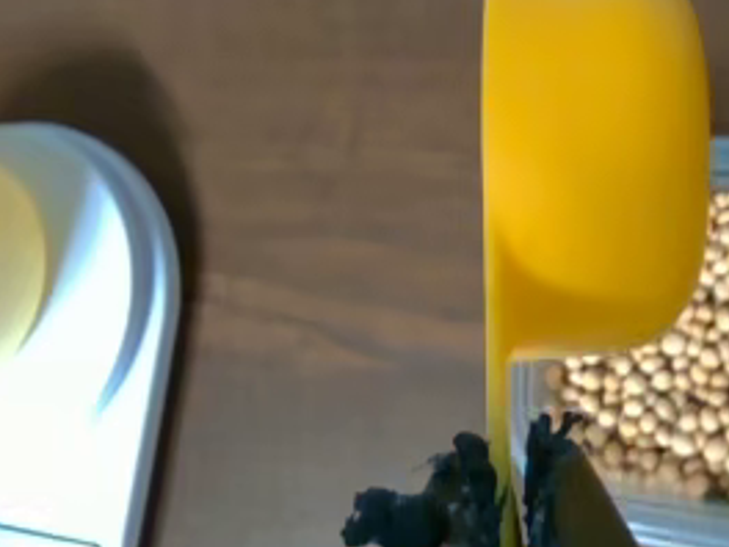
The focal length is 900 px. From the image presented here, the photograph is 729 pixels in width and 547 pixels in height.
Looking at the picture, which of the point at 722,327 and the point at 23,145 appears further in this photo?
the point at 23,145

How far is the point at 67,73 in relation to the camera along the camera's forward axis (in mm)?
430

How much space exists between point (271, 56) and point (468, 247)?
0.409 ft

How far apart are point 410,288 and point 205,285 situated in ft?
0.294

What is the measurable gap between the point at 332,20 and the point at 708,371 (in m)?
0.220

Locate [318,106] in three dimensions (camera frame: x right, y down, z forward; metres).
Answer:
(-0.019, -0.072, 0.385)

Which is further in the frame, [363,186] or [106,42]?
[106,42]

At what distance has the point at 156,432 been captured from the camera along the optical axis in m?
0.375

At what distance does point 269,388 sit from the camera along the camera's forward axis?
0.376 meters

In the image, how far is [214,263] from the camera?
0.391m

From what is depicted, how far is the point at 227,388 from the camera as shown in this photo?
15.02 inches

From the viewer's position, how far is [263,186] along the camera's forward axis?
38.9 cm

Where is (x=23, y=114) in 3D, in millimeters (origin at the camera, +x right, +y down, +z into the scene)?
(-156, -75, 435)

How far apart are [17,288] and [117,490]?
0.086 metres

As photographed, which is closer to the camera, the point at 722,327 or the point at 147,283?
the point at 722,327

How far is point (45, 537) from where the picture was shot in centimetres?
37.6

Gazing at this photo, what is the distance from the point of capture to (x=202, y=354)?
38.7 cm
